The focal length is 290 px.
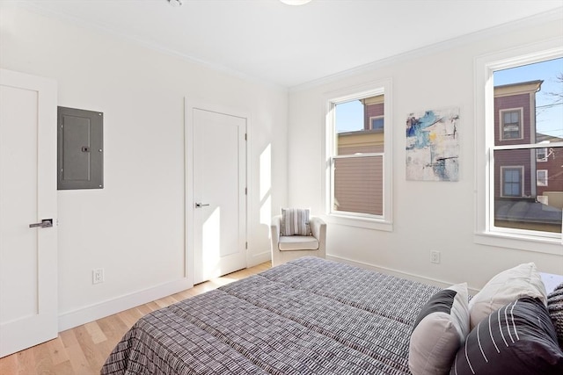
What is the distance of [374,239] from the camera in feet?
11.6

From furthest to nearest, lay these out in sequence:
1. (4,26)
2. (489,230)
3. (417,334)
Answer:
(489,230)
(4,26)
(417,334)

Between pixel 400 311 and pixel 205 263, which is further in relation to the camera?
pixel 205 263

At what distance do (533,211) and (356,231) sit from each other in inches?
69.1

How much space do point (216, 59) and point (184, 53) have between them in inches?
14.3

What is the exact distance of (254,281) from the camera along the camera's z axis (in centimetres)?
192

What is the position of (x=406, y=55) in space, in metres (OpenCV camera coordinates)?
(1.39, -1.46, 3.19)

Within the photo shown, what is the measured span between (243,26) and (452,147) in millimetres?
2352

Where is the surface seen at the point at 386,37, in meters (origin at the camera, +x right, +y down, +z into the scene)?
(1.03, -1.48, 2.82)

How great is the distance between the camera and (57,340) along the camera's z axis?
222cm

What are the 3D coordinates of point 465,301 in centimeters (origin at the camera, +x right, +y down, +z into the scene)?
(78, 48, 122)

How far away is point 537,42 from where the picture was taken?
248 cm

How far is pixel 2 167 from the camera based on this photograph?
2.01 meters

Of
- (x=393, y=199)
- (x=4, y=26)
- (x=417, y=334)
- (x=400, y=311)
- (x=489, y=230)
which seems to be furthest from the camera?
(x=393, y=199)

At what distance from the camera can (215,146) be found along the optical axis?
3479 millimetres

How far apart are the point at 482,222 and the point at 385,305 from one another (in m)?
1.87

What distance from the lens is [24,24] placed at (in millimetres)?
2191

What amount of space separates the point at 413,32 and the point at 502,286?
2475 mm

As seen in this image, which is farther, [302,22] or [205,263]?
[205,263]

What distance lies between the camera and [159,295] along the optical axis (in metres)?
2.98

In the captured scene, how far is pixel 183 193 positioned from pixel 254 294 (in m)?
1.83

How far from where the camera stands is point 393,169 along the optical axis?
3.37 m
